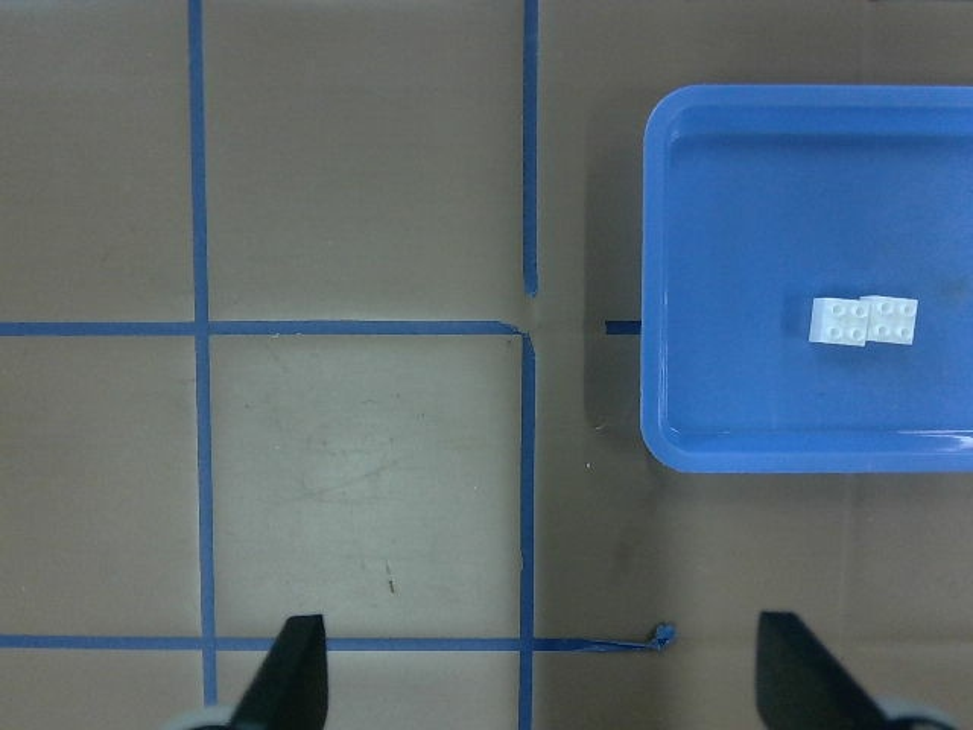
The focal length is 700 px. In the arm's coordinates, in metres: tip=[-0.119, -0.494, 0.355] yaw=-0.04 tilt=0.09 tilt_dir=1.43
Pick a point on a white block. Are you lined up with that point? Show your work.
White block: at (839, 320)
Going straight down, the gripper lands at: (507, 434)
Gap right in the picture ≈ 0.234 m
Gap up in the picture ≈ 0.077 m
Picture right, in the arm's axes = (cos(yaw), sin(yaw)) = (cos(-0.04), sin(-0.04)) = (0.999, -0.040)
Picture up, in the arm's axes = (-sin(yaw), cos(yaw)) = (0.040, 0.999)
Move = gap right × picture right + gap up × picture up = 0.234 × (0.999, -0.040) + 0.077 × (0.040, 0.999) = (0.237, 0.068) m
New position = tip + move = (-0.119, -0.494) + (0.237, 0.068) = (0.118, -0.426) m
Distance to move = √(0.237² + 0.068²) = 0.247 m
Lined up (within 0.02 m)? 0.247 ≥ 0.02, so no
